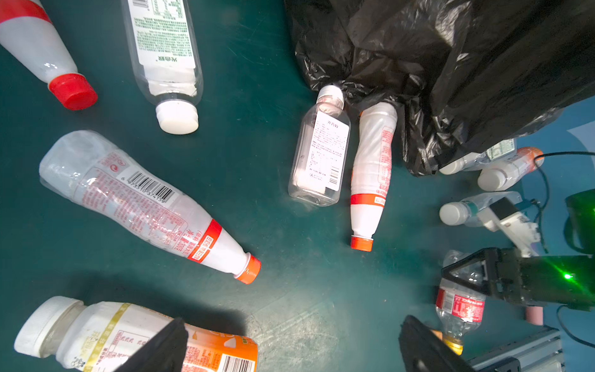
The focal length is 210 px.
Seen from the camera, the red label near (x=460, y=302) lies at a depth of 32.3 centimeters.
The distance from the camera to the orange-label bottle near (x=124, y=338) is 16.1 centimeters.
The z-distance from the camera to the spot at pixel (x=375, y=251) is 34.3 centimeters.
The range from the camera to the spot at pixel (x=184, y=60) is 23.2 centimeters.
